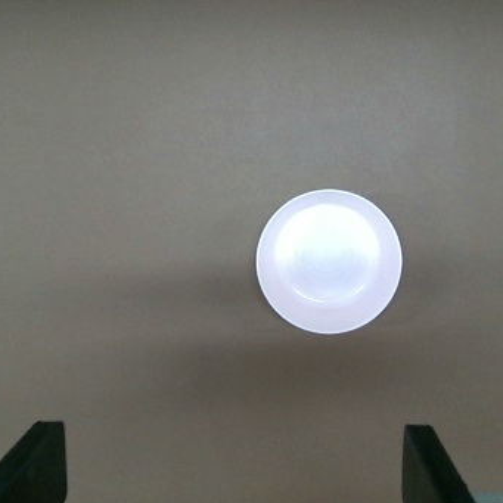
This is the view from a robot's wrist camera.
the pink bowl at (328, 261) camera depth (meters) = 0.527
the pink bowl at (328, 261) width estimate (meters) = 0.133
